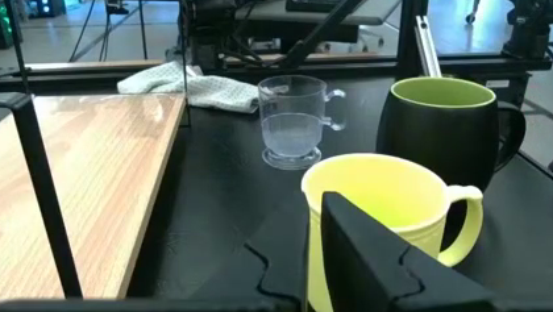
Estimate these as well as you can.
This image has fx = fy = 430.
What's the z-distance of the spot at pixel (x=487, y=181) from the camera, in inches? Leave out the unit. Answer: 14.3
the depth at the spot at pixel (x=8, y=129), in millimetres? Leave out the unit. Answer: 471
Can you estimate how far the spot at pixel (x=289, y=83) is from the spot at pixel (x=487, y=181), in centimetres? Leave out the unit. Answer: 23.9
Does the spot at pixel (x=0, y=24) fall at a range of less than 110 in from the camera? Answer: no
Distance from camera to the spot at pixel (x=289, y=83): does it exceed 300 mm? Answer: yes
